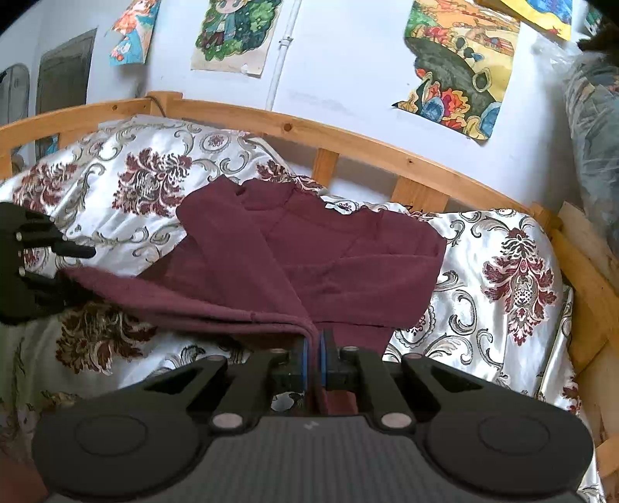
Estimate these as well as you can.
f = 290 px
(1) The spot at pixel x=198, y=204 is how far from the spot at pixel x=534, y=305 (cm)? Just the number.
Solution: 58.4
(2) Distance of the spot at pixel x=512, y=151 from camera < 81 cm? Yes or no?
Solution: yes
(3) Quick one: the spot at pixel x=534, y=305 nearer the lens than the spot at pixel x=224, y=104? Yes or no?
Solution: yes
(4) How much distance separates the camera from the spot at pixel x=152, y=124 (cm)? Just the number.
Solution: 54.0
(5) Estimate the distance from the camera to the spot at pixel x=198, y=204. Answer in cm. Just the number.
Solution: 47.3
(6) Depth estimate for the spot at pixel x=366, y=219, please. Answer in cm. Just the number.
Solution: 53.0
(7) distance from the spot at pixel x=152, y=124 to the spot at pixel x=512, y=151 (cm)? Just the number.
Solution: 84.3
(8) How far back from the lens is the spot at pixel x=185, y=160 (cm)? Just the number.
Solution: 54.3
